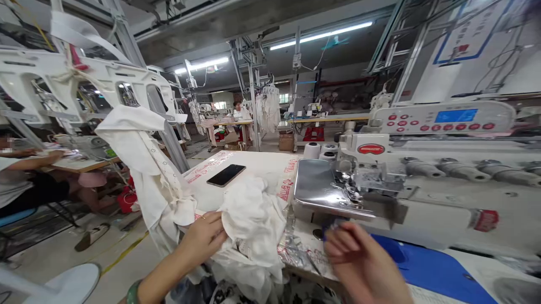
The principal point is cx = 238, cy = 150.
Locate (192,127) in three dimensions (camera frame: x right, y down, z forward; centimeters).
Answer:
(-188.7, -122.8, 539.4)

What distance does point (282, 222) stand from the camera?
269 mm

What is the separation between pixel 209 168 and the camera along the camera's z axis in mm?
604

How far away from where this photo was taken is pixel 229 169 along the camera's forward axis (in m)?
0.552

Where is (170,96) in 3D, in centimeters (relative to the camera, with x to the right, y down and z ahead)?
(-15.0, -15.9, 29.0)

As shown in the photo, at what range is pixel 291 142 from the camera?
2.415m

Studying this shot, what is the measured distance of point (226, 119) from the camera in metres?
2.410

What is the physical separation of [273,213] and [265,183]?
11.6cm

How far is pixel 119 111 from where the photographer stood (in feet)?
0.836

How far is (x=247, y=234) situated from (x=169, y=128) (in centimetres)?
66.7

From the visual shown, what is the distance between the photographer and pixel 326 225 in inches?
10.47

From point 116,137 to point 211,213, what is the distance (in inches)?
11.62

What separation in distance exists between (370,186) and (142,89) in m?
0.447

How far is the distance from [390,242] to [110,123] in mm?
578

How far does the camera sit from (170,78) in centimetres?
285.4

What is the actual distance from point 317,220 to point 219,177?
1.093 feet

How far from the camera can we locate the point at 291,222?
0.954ft

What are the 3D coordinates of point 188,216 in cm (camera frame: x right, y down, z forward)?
(-12.9, 22.6, 34.1)
